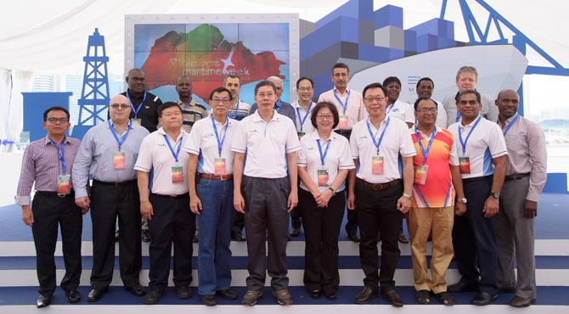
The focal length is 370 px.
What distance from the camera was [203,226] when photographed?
2678mm

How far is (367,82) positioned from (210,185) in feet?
12.1

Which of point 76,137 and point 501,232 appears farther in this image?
point 76,137

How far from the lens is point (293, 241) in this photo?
339 cm

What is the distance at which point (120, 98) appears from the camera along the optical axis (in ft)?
9.27

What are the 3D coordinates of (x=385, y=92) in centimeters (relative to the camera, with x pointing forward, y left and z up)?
(274, -75, 47)

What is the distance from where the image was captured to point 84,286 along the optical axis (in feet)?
10.2

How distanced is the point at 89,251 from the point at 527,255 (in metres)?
3.63

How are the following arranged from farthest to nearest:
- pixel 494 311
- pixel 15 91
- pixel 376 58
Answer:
1. pixel 15 91
2. pixel 376 58
3. pixel 494 311

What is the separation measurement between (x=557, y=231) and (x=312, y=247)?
2.82 metres

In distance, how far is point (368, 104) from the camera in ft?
8.90

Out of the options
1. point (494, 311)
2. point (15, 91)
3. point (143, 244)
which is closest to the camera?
point (494, 311)

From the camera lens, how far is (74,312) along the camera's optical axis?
265cm

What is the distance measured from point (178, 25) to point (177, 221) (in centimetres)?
360

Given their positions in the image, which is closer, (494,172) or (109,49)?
(494,172)

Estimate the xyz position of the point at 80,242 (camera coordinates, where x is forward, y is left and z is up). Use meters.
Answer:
(2.82, 1.55, -0.65)

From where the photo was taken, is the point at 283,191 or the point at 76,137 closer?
the point at 283,191

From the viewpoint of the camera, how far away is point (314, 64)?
18.1 feet

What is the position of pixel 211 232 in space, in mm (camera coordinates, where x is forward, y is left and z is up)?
(2672, 529, -547)

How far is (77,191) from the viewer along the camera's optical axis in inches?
107

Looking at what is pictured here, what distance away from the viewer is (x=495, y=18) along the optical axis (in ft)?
20.8

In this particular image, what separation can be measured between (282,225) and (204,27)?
3.75m

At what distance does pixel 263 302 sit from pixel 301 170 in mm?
1015
